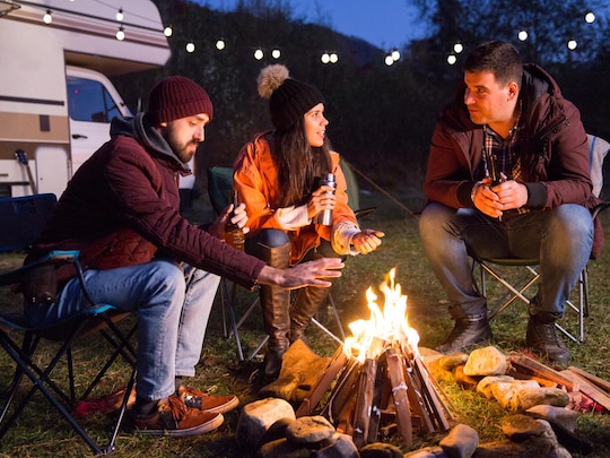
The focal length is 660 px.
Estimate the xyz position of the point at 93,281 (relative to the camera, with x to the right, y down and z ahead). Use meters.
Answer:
(-0.74, 0.18, 2.30)

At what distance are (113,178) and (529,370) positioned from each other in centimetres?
184

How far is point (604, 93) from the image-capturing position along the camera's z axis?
1637 cm

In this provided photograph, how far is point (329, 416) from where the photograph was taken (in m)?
2.39

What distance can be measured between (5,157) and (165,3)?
33.4ft

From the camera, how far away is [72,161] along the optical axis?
24.5 ft

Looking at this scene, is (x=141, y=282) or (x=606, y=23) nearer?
(x=141, y=282)

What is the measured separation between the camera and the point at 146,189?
2.33m

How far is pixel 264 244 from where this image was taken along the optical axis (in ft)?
9.71

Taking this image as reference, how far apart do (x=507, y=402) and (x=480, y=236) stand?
1043 mm

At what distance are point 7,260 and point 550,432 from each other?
556 centimetres

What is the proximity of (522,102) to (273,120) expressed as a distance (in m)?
1.20

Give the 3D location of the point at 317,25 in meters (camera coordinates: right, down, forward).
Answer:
(0.35, -5.45, 17.74)

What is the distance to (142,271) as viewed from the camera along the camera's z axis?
231cm

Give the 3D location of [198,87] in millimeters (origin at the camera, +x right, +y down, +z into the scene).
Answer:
(-412, -545, 2558)

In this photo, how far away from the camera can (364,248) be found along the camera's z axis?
9.55ft

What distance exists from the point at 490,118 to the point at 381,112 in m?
12.9

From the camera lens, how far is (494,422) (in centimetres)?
247

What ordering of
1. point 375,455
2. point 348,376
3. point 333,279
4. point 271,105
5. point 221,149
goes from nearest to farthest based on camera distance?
point 375,455, point 348,376, point 271,105, point 333,279, point 221,149

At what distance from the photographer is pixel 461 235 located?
3.37m

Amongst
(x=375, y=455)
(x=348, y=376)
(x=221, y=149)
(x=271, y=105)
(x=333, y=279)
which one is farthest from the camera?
(x=221, y=149)

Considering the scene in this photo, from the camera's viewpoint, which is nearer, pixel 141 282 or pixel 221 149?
pixel 141 282
